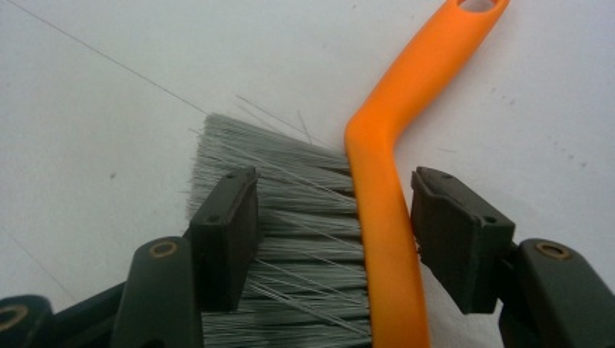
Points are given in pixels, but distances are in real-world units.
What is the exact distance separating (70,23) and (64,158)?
94mm

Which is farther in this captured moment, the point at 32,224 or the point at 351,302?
the point at 32,224

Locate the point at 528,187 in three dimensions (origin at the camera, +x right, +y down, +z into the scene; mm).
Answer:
(84, 5, 119)

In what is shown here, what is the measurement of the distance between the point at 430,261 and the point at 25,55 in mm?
235

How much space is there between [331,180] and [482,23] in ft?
0.276

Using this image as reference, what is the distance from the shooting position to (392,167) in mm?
103

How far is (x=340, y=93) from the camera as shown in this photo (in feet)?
0.476

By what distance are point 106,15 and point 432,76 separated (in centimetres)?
18.8

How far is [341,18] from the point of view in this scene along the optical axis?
163mm

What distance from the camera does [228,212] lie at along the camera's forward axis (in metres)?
0.072

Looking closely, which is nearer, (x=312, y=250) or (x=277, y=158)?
(x=312, y=250)

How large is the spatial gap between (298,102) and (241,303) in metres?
0.090

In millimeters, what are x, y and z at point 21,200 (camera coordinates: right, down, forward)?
(-130, 12, 142)

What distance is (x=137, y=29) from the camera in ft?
0.583

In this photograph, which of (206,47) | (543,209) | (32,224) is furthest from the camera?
(206,47)

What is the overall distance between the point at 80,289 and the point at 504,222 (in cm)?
14.7

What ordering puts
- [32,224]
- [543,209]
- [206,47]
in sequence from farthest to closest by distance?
[206,47]
[32,224]
[543,209]

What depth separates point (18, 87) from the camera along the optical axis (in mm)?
171

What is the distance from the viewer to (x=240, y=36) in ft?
0.545

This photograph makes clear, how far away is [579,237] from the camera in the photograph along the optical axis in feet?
0.363

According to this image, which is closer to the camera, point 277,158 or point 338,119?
point 277,158

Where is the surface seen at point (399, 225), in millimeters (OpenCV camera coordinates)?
(28, 15, 94)

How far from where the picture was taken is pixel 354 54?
0.153 m
